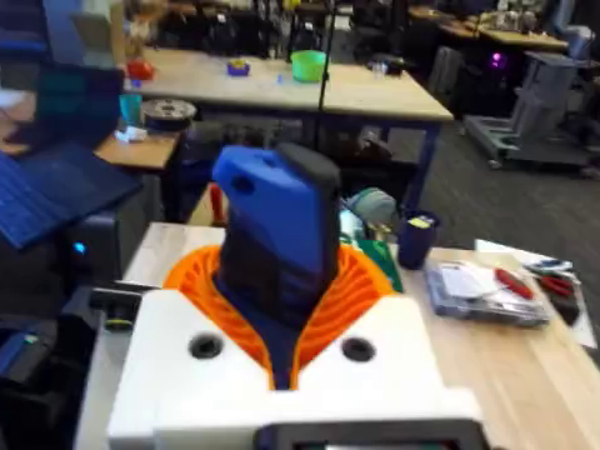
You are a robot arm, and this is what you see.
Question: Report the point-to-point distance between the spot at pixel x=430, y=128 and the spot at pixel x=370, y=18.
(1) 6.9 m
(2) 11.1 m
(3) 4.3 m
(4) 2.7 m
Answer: 3

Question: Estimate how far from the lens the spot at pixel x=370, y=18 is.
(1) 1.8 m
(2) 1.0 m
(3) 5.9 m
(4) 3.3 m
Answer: 3

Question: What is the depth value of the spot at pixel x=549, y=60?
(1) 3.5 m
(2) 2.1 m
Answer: 1

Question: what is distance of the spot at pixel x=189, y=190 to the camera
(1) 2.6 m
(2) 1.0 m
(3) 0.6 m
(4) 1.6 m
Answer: 1

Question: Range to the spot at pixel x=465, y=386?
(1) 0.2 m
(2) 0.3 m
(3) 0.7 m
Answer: 3

